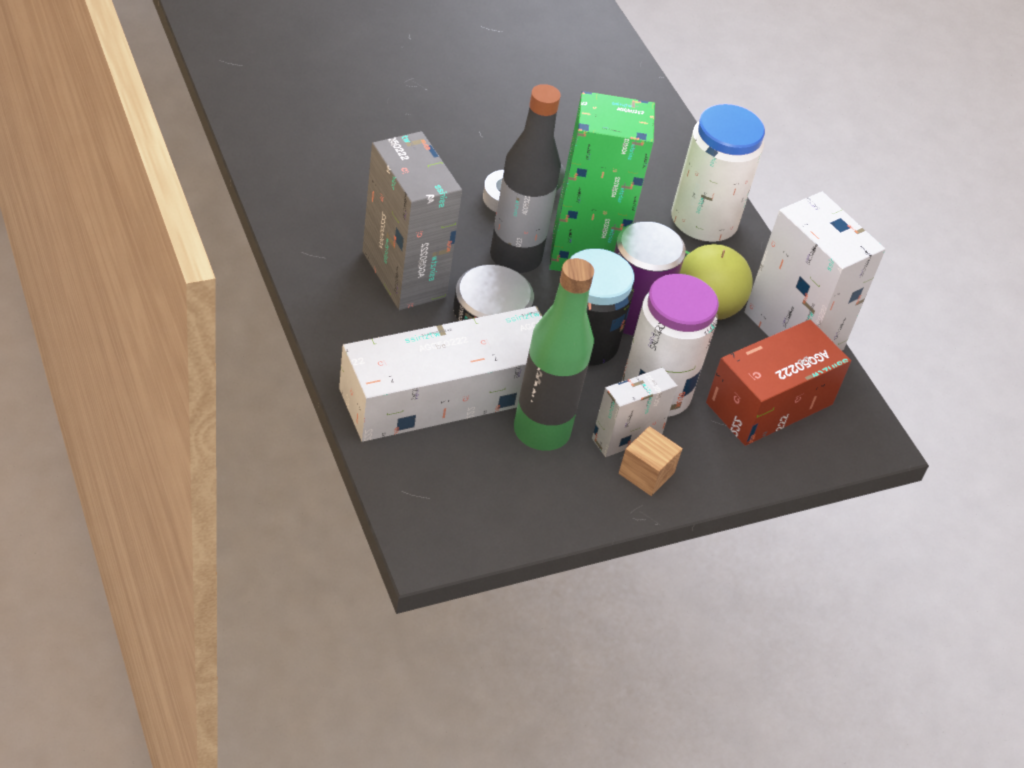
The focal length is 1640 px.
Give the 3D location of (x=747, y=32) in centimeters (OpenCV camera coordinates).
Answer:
(47.6, -71.0, 330.4)

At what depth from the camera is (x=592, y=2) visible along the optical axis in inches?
86.53

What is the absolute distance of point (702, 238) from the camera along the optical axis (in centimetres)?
190.2

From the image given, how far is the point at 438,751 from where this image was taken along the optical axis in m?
2.146

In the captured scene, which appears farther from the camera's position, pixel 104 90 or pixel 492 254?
pixel 492 254

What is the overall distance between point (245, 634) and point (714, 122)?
0.952 meters

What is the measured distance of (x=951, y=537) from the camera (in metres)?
2.502

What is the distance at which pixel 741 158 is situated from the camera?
1.815 meters

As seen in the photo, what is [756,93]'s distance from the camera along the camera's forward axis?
3.174 meters

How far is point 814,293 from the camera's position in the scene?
1729 millimetres

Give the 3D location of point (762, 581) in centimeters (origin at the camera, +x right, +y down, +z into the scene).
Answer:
(36.8, 29.0, 239.9)

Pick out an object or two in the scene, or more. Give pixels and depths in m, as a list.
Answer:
- jar [718, 172]: 1.827 m

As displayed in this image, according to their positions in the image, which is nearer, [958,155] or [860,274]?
[860,274]

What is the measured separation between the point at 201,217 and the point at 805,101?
3.952ft

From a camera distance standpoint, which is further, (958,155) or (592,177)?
(958,155)

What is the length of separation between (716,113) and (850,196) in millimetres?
1237

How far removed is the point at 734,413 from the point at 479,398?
268 mm

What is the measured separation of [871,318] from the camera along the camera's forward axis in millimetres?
2799
